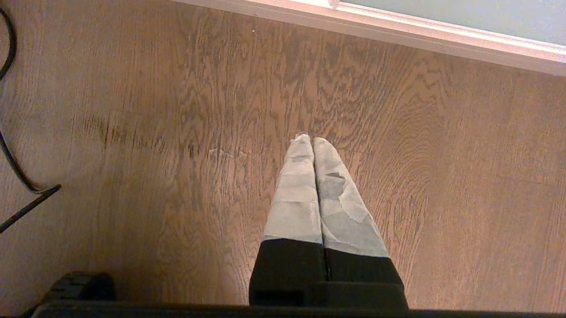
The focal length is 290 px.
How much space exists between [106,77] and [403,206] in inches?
25.94

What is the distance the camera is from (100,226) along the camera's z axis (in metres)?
0.576

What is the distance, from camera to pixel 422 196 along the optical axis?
60.6 centimetres

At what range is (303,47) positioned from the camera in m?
0.569

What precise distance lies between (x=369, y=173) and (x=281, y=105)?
230mm

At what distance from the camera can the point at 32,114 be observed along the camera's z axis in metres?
0.553

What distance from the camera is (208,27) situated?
1.827ft

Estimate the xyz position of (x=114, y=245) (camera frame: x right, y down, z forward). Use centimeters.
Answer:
(-35.4, 17.7, 58.0)

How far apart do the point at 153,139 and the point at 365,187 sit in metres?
0.444

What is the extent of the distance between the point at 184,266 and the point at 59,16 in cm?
55.2

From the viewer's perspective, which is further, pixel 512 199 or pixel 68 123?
pixel 512 199

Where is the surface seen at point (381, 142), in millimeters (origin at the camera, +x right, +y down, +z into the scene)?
(197, -35, 592)

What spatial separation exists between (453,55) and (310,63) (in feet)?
0.973

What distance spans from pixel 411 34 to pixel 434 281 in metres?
0.515

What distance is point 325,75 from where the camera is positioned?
22.67 inches

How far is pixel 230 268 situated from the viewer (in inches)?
23.45

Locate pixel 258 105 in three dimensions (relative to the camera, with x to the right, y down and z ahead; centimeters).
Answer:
(-5.6, -10.9, 57.4)

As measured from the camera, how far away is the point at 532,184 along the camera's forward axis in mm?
617

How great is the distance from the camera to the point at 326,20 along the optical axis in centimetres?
52.4
